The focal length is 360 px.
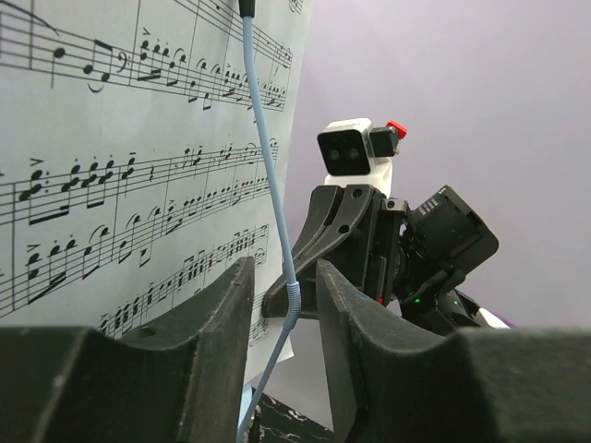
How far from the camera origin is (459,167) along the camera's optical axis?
0.568 meters

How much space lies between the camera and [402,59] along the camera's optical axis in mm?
545

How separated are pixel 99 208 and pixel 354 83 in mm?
561

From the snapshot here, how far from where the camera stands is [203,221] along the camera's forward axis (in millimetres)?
136

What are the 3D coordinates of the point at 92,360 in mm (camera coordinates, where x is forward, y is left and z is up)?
(33, 18, -12)

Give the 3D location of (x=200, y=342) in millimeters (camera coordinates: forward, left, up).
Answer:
(64, 16, -21)

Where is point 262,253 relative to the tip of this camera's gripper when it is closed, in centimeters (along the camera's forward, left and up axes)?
(6.6, 1.4, 0.1)

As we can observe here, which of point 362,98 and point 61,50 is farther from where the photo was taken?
point 362,98

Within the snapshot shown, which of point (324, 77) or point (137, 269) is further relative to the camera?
point (324, 77)

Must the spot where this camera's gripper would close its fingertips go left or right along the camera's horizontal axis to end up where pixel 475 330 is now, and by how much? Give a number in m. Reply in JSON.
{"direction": "right", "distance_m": 0.020}

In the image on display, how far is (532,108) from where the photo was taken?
51.9 centimetres

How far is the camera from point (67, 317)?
82mm

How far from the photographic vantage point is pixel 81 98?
0.067m

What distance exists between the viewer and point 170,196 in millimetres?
108

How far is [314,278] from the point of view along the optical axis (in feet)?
0.742

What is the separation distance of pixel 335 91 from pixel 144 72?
54.9cm

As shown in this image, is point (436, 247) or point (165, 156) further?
point (436, 247)

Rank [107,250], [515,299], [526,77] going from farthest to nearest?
[515,299]
[526,77]
[107,250]

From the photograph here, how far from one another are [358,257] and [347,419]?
183 mm

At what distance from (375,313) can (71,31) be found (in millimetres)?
84

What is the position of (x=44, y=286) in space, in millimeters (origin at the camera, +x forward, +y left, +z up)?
(73, 50, -13)

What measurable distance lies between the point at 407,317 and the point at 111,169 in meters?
0.330

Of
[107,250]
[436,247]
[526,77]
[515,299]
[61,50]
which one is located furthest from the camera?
[515,299]

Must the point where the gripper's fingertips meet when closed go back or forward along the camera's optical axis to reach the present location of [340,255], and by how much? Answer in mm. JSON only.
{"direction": "forward", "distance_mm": 103}

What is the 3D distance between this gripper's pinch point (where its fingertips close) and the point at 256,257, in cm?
5.7

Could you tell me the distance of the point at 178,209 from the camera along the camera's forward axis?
11.6 cm

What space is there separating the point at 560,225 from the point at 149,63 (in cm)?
65.5
